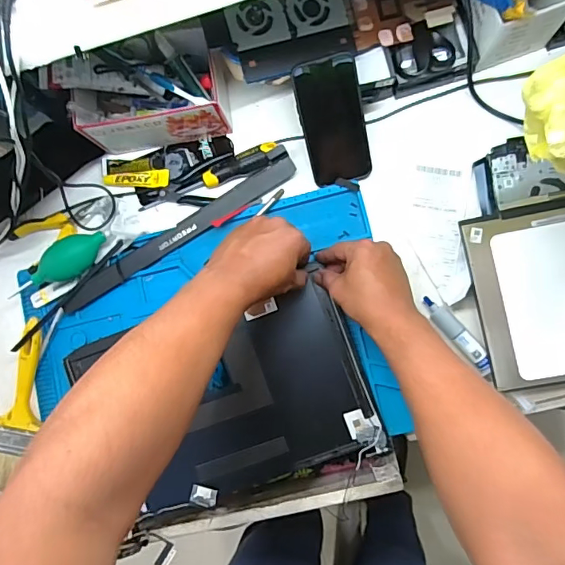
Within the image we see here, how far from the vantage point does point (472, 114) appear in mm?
596

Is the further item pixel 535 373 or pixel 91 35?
pixel 535 373

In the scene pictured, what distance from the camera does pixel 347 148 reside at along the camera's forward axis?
580 mm

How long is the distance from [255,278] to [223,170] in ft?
0.67

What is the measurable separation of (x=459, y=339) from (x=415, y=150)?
0.803 ft

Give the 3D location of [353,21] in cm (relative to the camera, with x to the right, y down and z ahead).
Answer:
(8.6, -31.5, 56.2)

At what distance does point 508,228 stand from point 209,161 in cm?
38.4

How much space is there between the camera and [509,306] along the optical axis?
0.54 meters

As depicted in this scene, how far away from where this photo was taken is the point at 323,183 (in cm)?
60.0

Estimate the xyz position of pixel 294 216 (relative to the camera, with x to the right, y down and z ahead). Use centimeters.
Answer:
(1.5, -8.6, 60.8)

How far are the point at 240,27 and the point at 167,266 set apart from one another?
11.93 inches

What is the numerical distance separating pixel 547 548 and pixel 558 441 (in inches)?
42.13

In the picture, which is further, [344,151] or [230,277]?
[344,151]

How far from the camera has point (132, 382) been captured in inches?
13.05

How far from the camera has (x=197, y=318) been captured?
1.333ft

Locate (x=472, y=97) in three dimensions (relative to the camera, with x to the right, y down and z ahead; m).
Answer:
(0.242, -0.236, 0.595)

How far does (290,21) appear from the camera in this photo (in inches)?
21.41

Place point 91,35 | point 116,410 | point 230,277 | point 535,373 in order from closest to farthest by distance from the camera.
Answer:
point 116,410 < point 91,35 < point 230,277 < point 535,373

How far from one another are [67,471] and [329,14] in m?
0.55

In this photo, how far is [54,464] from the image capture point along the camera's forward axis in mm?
278

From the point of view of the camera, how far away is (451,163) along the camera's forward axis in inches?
23.36

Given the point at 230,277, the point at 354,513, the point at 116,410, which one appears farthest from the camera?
the point at 354,513

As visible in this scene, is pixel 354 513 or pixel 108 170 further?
pixel 354 513
